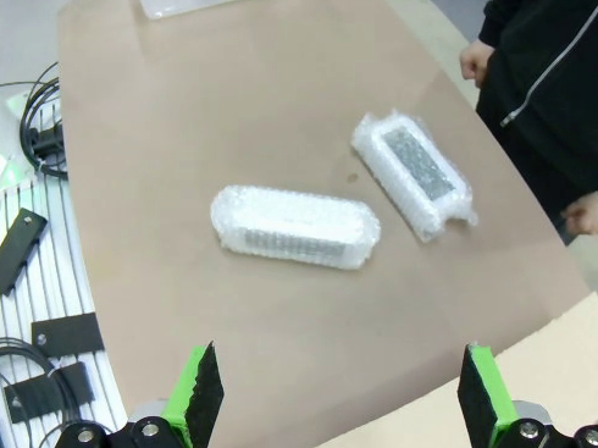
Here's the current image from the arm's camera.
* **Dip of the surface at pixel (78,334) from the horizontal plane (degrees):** 5 deg
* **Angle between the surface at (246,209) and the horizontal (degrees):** 4 deg
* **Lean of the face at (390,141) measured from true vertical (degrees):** 87 deg
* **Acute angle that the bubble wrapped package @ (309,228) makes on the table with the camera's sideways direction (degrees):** 8 deg
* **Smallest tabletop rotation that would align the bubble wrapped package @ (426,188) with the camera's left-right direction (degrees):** 60 deg
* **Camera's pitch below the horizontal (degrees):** 64 deg
